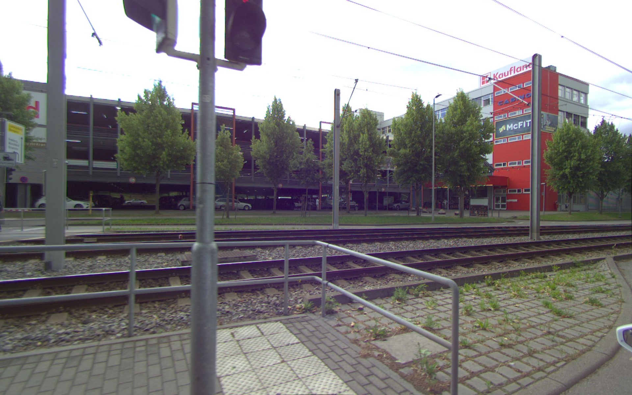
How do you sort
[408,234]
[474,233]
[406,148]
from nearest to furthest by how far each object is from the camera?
[408,234], [474,233], [406,148]

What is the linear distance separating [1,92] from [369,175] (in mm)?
28659

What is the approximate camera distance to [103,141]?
112ft

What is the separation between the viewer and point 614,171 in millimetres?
45154

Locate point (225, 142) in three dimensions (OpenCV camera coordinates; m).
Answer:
(-7.24, -4.33, 25.22)

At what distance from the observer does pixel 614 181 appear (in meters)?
46.7

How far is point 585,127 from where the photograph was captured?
160 ft

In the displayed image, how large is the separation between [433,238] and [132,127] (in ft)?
79.5

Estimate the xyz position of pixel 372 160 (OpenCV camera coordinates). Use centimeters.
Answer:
(494, -349, 2989)

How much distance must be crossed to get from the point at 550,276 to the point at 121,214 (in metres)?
27.5

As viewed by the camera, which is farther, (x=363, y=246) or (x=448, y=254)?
(x=363, y=246)

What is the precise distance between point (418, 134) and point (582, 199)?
152 feet

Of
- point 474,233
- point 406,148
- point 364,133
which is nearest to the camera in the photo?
point 474,233

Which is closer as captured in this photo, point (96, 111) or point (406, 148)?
point (406, 148)

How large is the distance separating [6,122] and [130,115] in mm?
7848

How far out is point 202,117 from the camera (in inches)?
75.8

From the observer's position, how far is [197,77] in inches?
79.0

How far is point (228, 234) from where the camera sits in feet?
41.1

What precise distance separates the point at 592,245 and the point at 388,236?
654 cm

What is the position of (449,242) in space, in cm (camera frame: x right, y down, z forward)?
(443, 138, 1097)

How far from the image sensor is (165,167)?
2905 cm

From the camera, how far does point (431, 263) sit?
6978 millimetres

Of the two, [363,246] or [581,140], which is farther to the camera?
[581,140]
